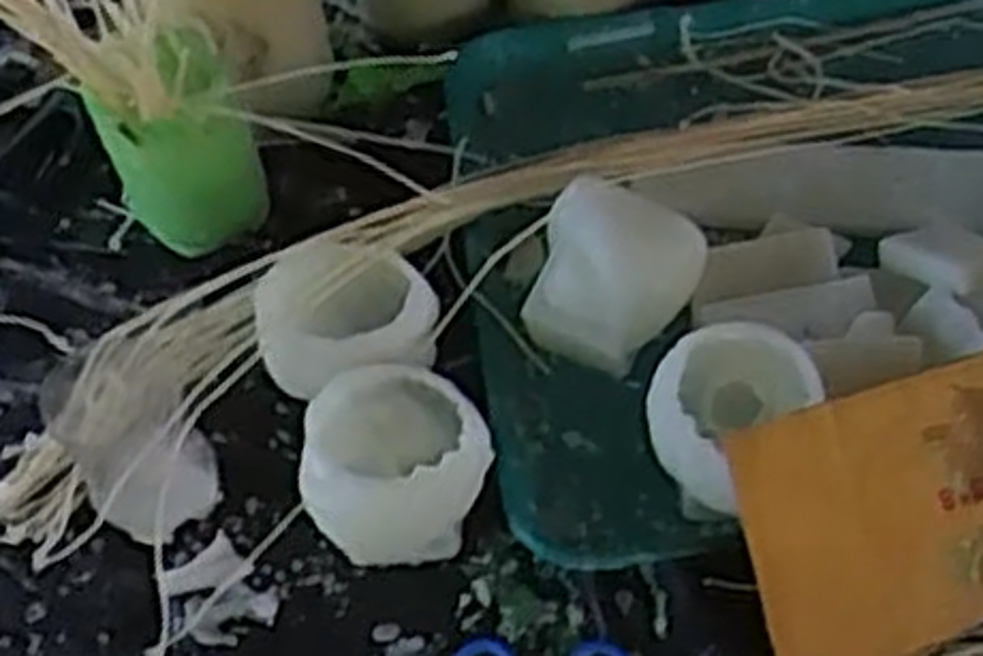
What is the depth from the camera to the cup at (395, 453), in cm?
62.1
